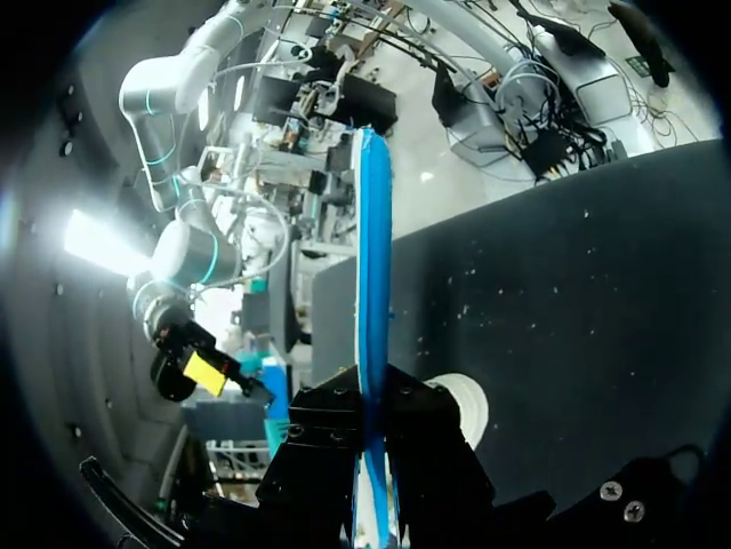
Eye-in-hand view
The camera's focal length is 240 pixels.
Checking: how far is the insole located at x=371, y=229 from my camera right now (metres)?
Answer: 0.075 metres.
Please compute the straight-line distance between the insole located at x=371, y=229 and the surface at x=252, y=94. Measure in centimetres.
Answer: 614.4 centimetres.
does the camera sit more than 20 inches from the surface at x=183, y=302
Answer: No.
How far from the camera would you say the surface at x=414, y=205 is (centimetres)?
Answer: 149.9 centimetres.
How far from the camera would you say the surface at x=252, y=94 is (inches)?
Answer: 145.4 inches.
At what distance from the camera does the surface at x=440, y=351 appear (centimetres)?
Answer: 25.2 centimetres.
